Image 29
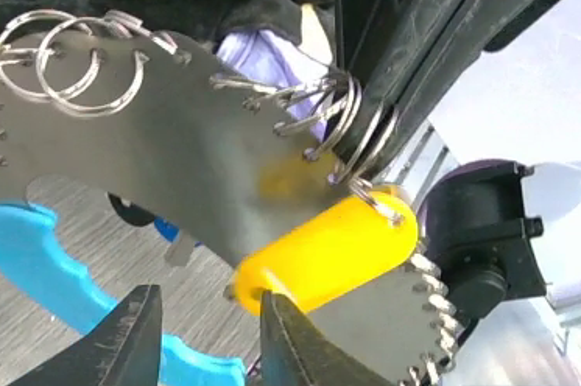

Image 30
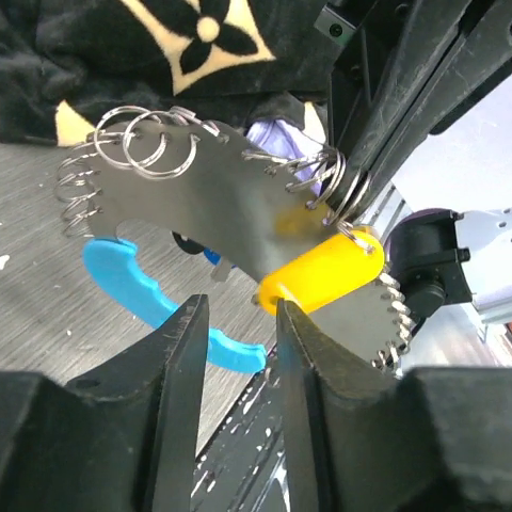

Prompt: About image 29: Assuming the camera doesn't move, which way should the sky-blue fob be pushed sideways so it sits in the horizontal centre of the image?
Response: right

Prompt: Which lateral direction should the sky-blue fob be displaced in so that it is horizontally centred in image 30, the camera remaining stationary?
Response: right

